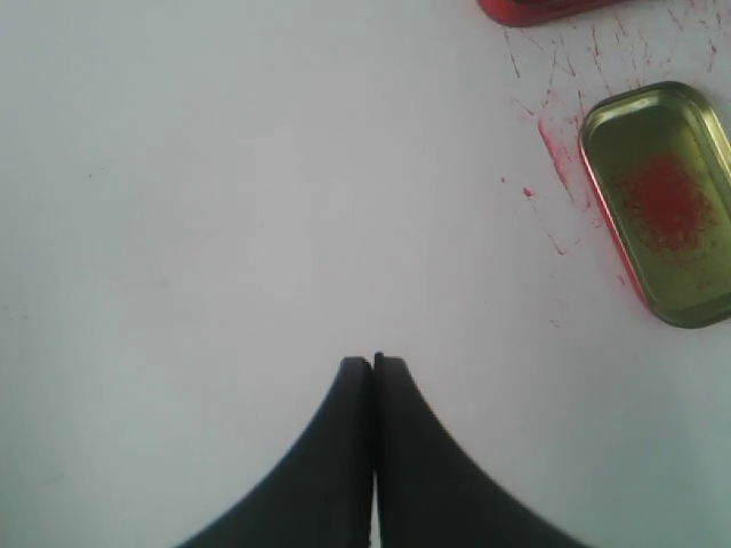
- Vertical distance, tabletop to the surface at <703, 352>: 0 cm.
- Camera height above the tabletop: 29 cm.
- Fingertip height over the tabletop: 17 cm.
